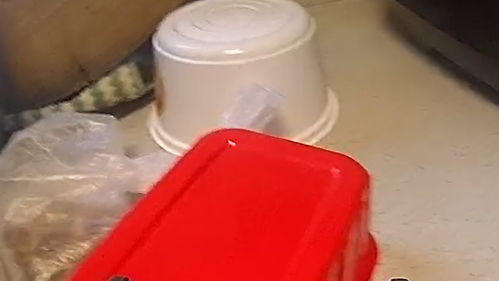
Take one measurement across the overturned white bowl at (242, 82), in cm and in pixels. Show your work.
True size ≈ 11.2 cm
Edge pixels: (155, 78), (321, 66)
Apparent size = sqrt((321 - 155)^2 + (78 - 66)^2) = 166 px
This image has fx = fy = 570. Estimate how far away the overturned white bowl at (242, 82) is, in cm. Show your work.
Depth = focal length * true size / apparent size = 570 * 11.2 / 166 = 38.5 cm
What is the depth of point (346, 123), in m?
0.407
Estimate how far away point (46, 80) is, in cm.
42.6
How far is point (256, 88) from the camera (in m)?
0.353
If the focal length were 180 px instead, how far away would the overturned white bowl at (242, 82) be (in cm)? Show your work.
Depth = focal length * true size / apparent size = 180 * 11.2 / 166 = 12.1 cm
